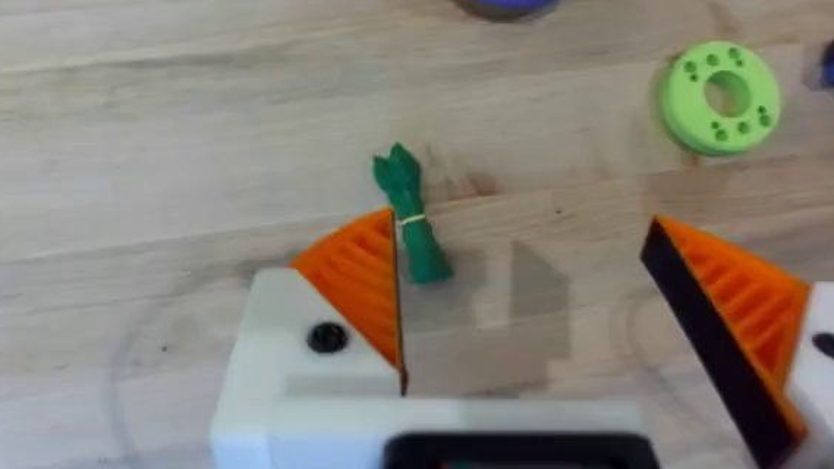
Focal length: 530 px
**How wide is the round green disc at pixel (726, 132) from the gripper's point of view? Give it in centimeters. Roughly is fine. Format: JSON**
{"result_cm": 9}

